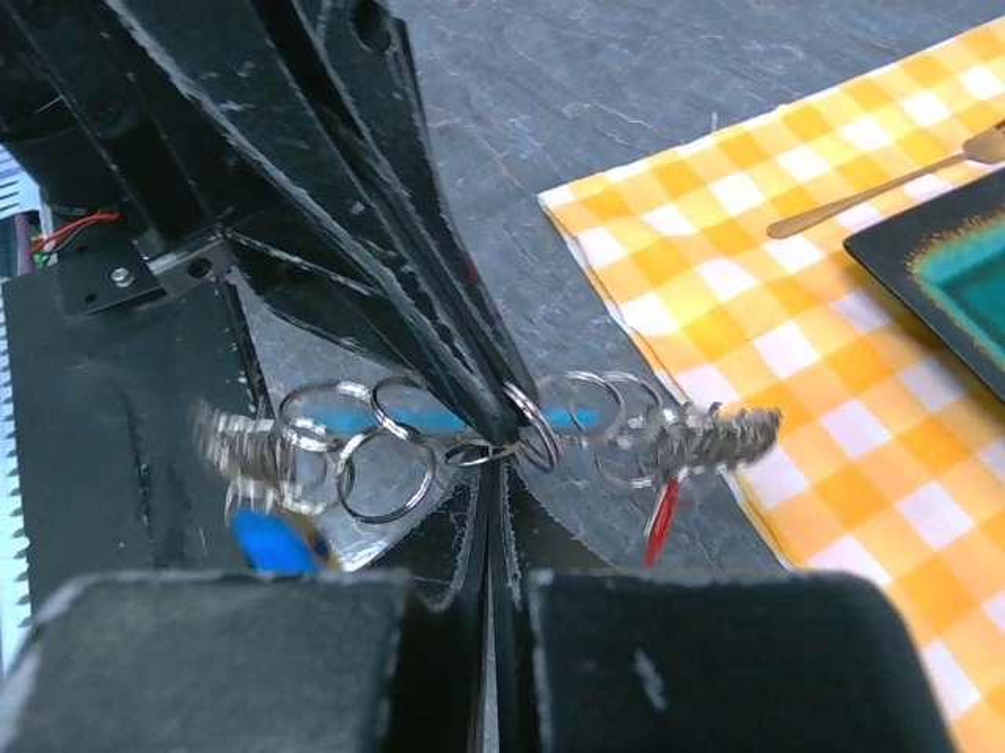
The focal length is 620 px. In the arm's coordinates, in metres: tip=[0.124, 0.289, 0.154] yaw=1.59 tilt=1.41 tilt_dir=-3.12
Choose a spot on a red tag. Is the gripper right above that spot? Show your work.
Red tag: pixel (657, 526)
Where the gripper would land: (491, 463)
Gap right in the image ≈ 0.070 m
Gap up in the image ≈ 0.026 m, ignoring height (the point only appears below the landing spot because of the viewpoint)
Image right, in the arm's axes = (cos(yaw), sin(yaw)) = (cos(1.59), sin(1.59)) = (-0.019, 1.000)
Image up, in the arm's axes = (-sin(yaw), cos(yaw)) = (-1.000, -0.019)
Move = gap right × image right + gap up × image up = 0.070 × (-0.019, 1.000) + 0.026 × (-1.000, -0.019) = (-0.027, 0.070) m
Target = tip + move = (0.124, 0.289) + (-0.027, 0.070) = (0.097, 0.359) m
Length of the move = √((-0.027)² + 0.070²) = 0.075 m
Lined up (within 0.02 m)? 0.075 ≥ 0.02, so no
